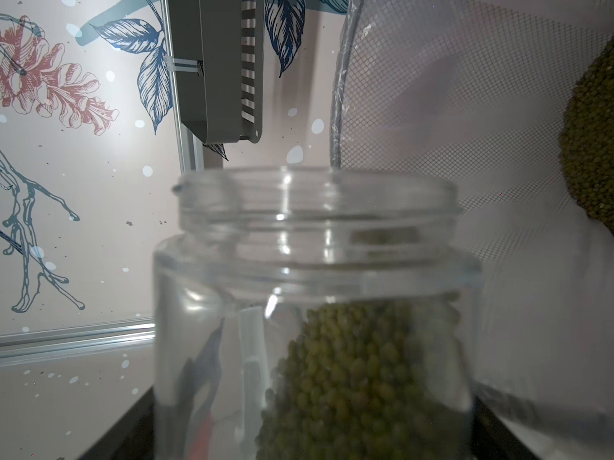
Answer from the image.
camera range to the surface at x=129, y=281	0.497 m
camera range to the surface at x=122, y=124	0.378 m
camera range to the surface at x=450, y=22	0.187 m
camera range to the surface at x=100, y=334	0.512 m
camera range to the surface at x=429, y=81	0.216 m
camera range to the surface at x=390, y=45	0.194 m
